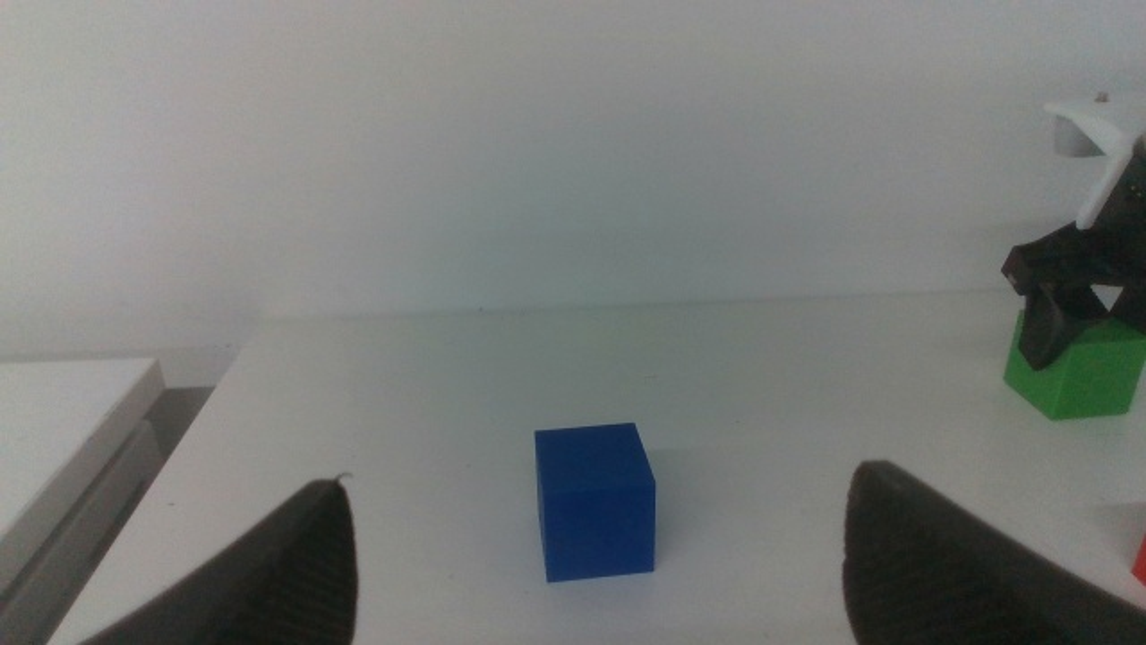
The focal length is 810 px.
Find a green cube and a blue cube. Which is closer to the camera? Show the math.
Green cube: at (1084, 387), depth ≈ 46.1 cm
Blue cube: at (595, 473), depth ≈ 35.9 cm
Depths: 35.9 < 46.1
Closer: blue cube
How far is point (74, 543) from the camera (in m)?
0.465
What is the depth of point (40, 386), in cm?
55.1
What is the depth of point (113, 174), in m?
0.582
